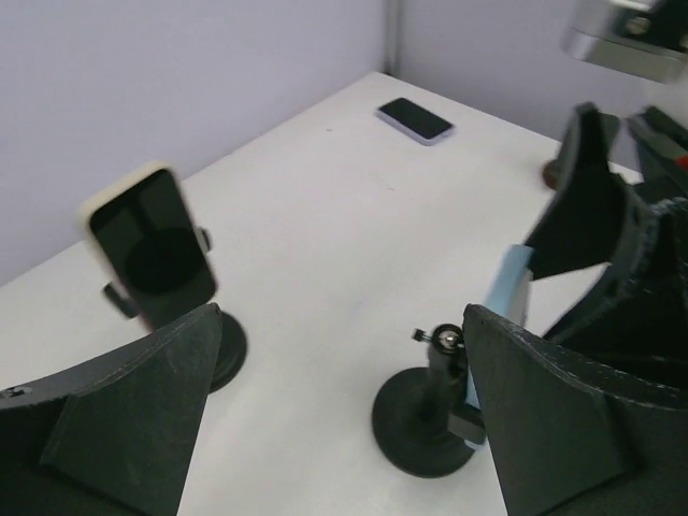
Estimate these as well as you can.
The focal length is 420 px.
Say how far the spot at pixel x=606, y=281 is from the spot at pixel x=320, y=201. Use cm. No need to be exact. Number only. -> 52
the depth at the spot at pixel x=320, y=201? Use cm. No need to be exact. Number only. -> 67
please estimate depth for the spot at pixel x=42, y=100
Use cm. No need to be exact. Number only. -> 51
